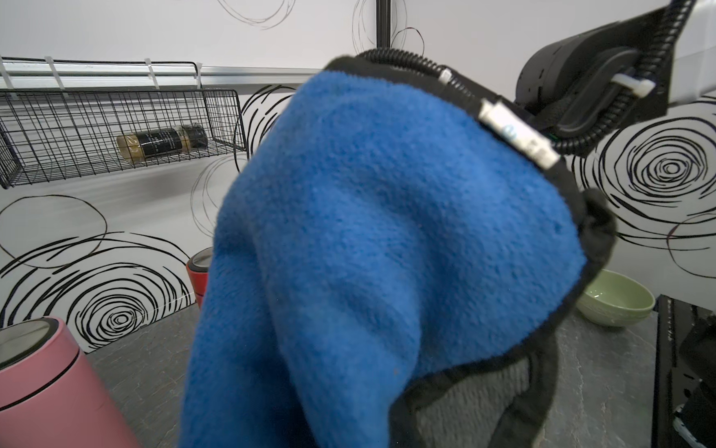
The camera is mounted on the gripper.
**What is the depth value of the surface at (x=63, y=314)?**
0.489 metres.

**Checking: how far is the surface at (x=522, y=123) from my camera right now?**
0.063 metres.

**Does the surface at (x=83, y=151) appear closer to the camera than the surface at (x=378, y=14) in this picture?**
Yes.

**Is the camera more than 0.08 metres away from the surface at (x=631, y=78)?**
Yes.

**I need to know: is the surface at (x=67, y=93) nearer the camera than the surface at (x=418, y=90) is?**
No.

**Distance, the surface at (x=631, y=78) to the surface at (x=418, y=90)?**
0.154 metres.

